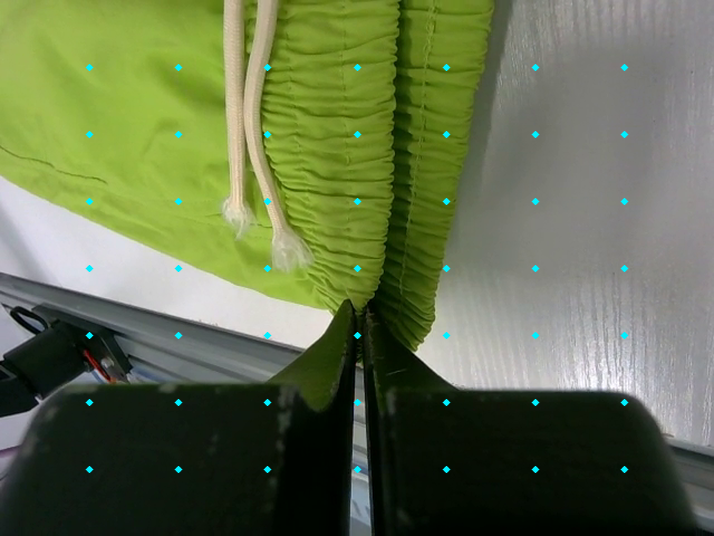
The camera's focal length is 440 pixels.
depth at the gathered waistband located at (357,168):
5.6 inches
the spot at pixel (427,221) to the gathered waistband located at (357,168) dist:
1.2 inches
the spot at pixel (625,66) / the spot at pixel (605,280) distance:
2.2 inches
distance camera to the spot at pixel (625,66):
3.7 inches
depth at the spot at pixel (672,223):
4.1 inches
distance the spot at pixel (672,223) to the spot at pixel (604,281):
0.9 inches
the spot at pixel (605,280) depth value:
4.8 inches
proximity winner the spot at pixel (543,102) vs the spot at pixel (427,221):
the spot at pixel (543,102)
